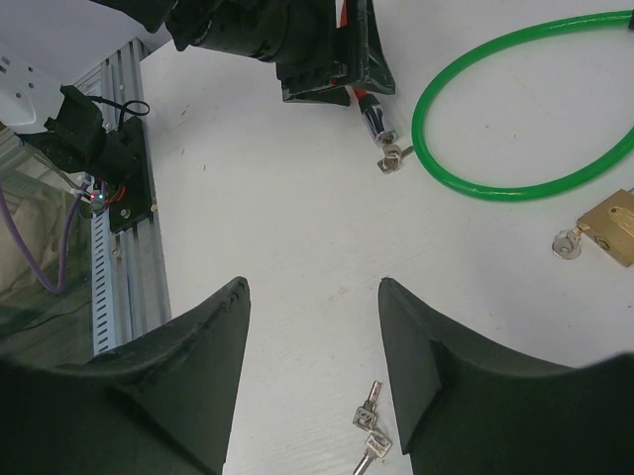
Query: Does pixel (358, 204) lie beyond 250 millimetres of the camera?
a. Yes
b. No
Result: a. Yes
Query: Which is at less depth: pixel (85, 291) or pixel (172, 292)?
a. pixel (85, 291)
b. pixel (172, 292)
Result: b. pixel (172, 292)
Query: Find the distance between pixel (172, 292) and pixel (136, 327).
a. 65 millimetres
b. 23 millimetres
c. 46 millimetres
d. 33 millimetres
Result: a. 65 millimetres
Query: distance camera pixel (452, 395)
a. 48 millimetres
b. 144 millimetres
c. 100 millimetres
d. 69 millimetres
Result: d. 69 millimetres
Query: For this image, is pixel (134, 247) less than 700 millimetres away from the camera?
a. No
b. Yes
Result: b. Yes
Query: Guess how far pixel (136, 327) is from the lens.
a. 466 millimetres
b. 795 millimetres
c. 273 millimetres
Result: a. 466 millimetres
